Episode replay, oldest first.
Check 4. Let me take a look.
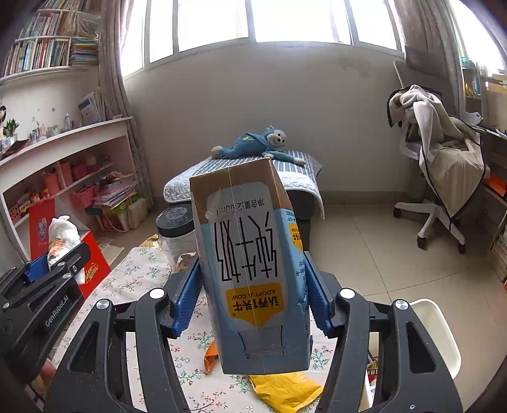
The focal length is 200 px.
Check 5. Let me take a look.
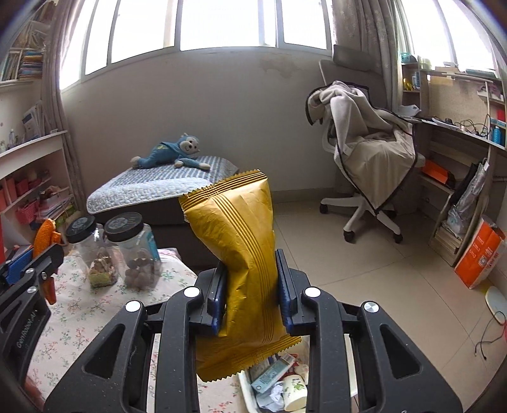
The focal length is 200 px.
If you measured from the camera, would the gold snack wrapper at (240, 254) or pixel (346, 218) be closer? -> the gold snack wrapper at (240, 254)
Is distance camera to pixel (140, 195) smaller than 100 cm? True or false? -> true
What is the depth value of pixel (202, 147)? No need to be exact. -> approximately 112 cm
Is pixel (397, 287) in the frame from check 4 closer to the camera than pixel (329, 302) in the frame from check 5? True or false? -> false
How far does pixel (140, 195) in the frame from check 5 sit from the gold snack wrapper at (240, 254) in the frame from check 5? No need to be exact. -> approximately 64 cm
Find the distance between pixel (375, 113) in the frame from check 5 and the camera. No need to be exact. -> approximately 72 cm
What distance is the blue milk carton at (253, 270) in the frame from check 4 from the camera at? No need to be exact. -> approximately 9 cm
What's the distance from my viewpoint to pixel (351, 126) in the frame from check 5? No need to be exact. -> approximately 73 cm
